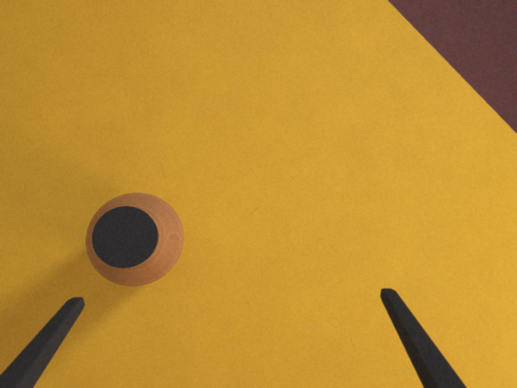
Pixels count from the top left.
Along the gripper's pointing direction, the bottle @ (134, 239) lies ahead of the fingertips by 5.8 centimetres.
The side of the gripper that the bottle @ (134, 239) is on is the left.
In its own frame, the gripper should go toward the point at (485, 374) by 26.2 centimetres right and 26.2 centimetres down.
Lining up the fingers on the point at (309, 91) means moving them 6.8 centimetres right and 2.8 centimetres up.
